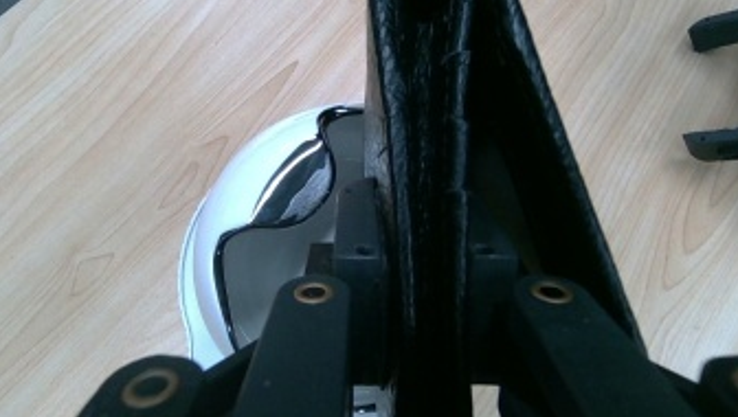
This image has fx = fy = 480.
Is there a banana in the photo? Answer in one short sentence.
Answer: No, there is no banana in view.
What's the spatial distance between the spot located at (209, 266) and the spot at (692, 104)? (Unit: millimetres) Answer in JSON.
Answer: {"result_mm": 336}
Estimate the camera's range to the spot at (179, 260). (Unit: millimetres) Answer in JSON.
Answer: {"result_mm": 275}
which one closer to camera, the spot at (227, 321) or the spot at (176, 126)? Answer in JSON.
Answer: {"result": "spot at (227, 321)"}
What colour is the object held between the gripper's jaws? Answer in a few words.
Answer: Mostly black.
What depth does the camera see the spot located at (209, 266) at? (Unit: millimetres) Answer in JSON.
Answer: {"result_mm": 174}
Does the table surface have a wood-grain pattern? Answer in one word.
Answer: Yes
